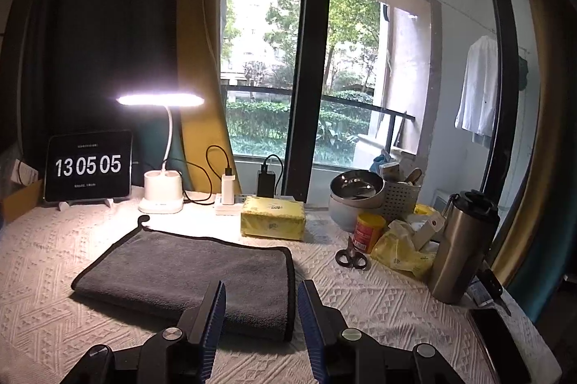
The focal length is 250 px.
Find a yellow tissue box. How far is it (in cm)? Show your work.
Location: (265, 217)
Edges: (240, 214), (305, 221)
Span in pixels = sqrt((305 - 240)**2 + (221 - 214)**2) = 65 px
True span ~ 12.0 cm
Distance = focal length * true span / span in pixels = 250 * 12.0 / 65 = 46.2 cm
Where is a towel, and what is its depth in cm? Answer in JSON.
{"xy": [156, 273], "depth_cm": 33.7}
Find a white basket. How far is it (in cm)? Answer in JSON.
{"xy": [400, 201], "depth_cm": 51.2}
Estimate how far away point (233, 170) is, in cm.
59.8
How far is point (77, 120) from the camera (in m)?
0.528
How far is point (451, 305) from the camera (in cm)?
30.4
